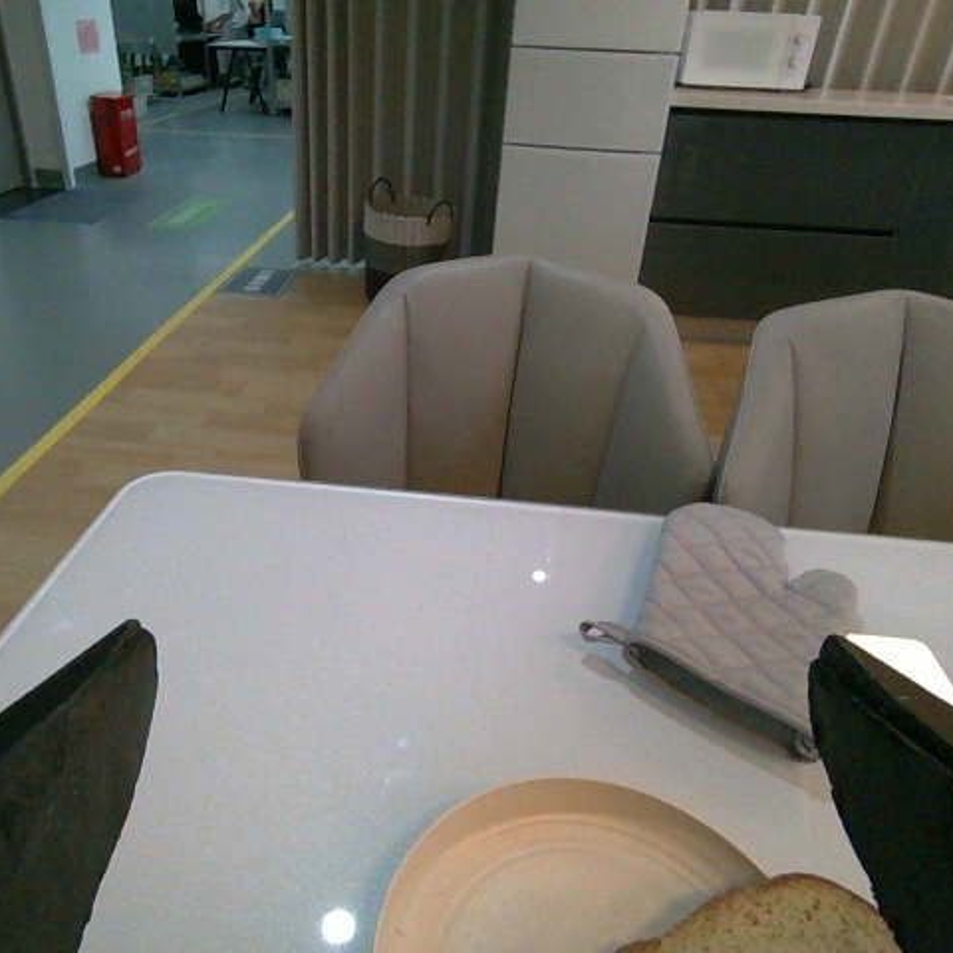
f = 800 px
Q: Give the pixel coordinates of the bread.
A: (785, 916)
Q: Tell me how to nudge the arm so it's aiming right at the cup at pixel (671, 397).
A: no cup in view
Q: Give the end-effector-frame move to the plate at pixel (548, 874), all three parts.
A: 7.3 centimeters to the right, then 34.7 centimeters down, then 20.2 centimeters forward
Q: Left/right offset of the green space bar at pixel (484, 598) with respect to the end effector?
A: not in this picture
